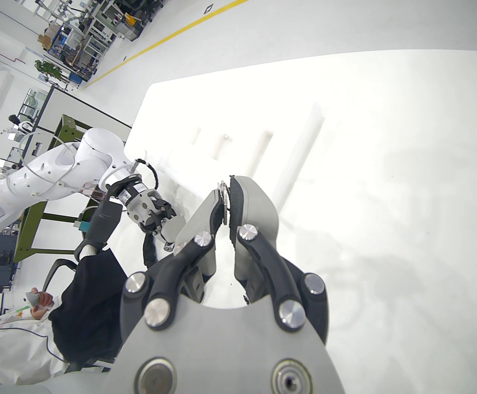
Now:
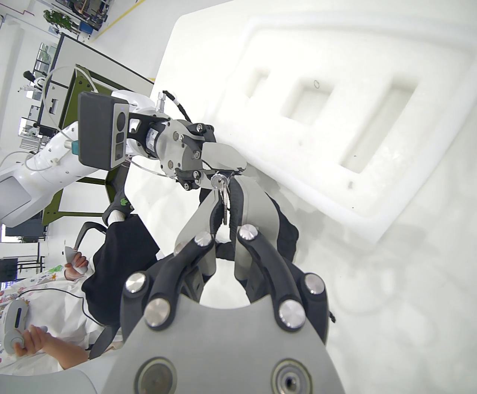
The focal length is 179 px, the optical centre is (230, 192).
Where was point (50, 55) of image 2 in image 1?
[37, 100]
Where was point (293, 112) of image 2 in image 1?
[217, 154]
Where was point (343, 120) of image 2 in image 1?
[241, 158]
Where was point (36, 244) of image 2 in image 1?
[1, 294]
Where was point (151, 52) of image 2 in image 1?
[135, 103]
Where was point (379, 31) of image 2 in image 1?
[257, 104]
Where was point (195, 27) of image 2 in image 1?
[163, 93]
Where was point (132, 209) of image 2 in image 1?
[104, 244]
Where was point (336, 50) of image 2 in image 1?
[237, 116]
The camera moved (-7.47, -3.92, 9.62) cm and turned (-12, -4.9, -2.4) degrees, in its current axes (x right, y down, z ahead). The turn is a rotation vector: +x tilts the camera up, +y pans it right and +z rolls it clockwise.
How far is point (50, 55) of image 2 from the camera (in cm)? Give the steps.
Same point in image 1: (37, 100)
Lens distortion: too large to triangulate
Estimated depth ≈ 406.7 cm
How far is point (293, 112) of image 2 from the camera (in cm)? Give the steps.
Same point in image 1: (217, 154)
Lens distortion: small
With the camera's turn undone = (217, 154) rotated by (12, 4.9, 2.4) degrees = (235, 112)
Disparity in x = 235 - 293 = -58 px
Pixels from centre = 235 - 230 = 5 px
Depth = (focal length · move right - pixels from centre · move ahead) / disparity = (179 · (-7.47) - 5 · 9.62) / (-58) = (-1337.13 - 48.1) / (-58) = -1385.23 / (-58) = 23.9 cm
